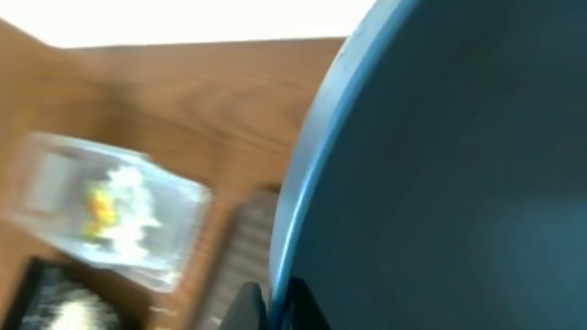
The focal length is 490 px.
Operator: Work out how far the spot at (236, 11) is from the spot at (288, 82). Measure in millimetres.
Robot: 110 millimetres.
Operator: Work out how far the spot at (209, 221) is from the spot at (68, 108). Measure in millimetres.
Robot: 483 millimetres.
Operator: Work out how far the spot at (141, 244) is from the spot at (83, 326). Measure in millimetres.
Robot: 148 millimetres.
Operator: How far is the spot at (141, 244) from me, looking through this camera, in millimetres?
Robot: 637 millimetres.
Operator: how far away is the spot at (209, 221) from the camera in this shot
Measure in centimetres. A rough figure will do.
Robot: 59 centimetres.
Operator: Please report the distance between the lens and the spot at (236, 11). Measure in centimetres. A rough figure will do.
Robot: 60 centimetres.
